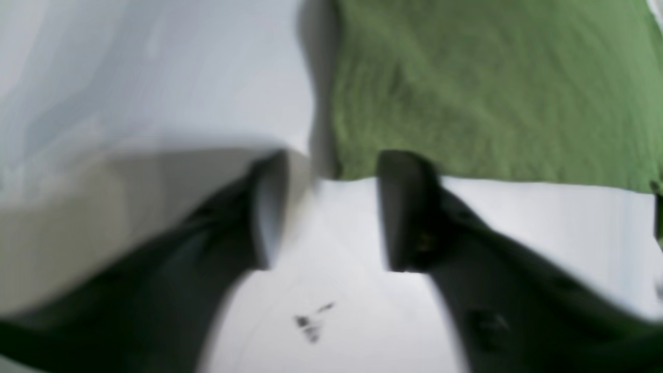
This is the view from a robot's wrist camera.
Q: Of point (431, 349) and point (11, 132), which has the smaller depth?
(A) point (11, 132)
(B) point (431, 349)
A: A
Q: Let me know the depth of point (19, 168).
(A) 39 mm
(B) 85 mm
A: B
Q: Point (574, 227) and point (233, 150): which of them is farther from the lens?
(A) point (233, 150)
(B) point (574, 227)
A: B
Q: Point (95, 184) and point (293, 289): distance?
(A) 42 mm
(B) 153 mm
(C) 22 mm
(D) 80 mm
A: D
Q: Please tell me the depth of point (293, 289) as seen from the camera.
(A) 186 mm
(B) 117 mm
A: B
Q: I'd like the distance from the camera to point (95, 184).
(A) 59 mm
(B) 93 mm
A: B
